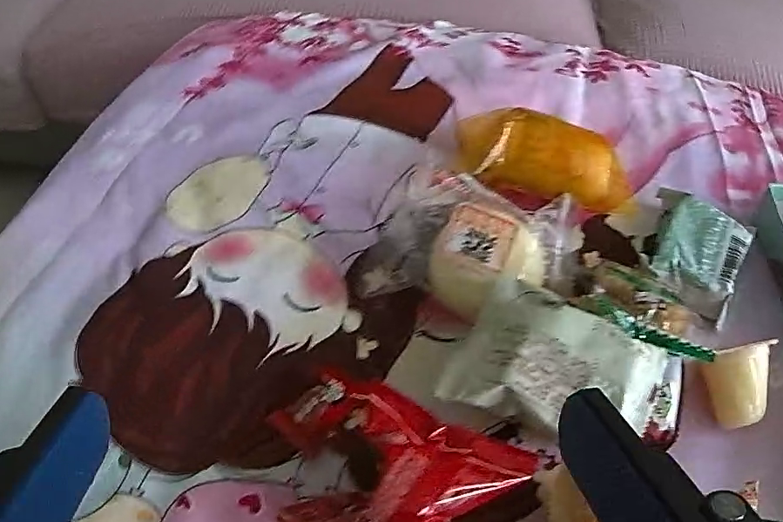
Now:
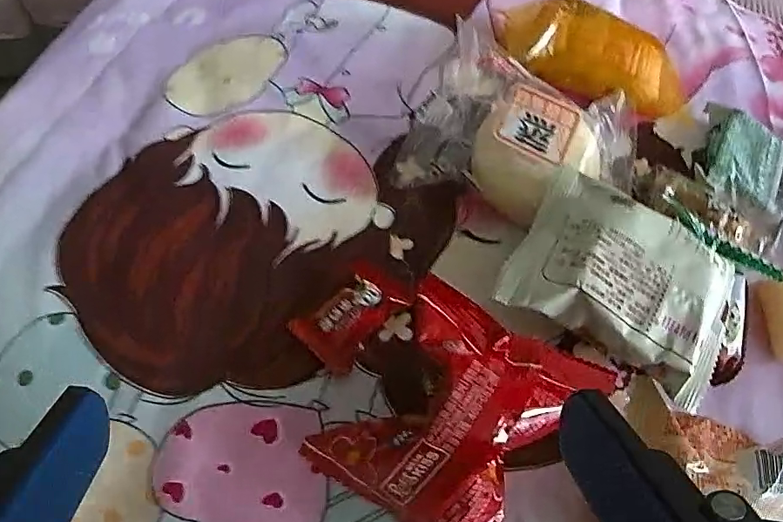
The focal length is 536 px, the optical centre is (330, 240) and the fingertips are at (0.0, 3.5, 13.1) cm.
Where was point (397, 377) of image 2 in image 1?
[358, 460]
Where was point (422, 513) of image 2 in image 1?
out of view
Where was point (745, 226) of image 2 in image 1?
[675, 313]
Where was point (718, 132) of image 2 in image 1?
[667, 217]
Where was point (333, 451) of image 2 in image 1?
[300, 520]
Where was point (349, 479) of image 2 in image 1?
out of view
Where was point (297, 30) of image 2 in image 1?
[280, 149]
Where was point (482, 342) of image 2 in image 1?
[420, 432]
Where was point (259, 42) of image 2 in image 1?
[247, 161]
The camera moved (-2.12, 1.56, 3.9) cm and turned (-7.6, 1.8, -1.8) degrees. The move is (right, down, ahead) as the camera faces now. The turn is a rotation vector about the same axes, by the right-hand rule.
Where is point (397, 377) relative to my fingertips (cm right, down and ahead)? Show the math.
Match in image 1: (358, 460)
Lens distortion: small
With the camera's turn undone = (358, 460) rotated by (7.6, -1.8, 1.8) degrees = (335, 381)
Shift in x = 335 - 397 = -62 px
Pixels from centre = 335 - 330 = 5 px
Depth = (focal length * move right - pixels from centre * move ahead) / shift = (536 * (-2.12) - 5 * 3.9) / (-62) = (-1136.32 - 19.5) / (-62) = -1155.82 / (-62) = 18.6 cm
Right of the camera = (x - centre x) * depth / focal length = (397 - 330) * 18.6 / 536 = 2.3 cm
Down from the camera = (y - centre y) * depth / focal length = (377 - 240) * 18.6 / 536 = 4.8 cm
From the fingertips = (right, down, depth) - fingertips = (2.3, 4.8, 18.6) - (0.0, 3.5, 13.1) = (2.3, 1.3, 5.5) cm
Between the fingers? no
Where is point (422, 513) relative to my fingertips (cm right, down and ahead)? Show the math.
Match in image 1: out of view, so can't triangulate
Estimated depth: about 13.9 cm
Right of the camera: about 2.7 cm
Down from the camera: about 7.9 cm
From the fingertips = (right, down, depth) - fingertips = (2.7, 7.9, 13.9) - (0.0, 3.5, 13.1) = (2.7, 4.4, 0.8) cm
Between the fingers? no
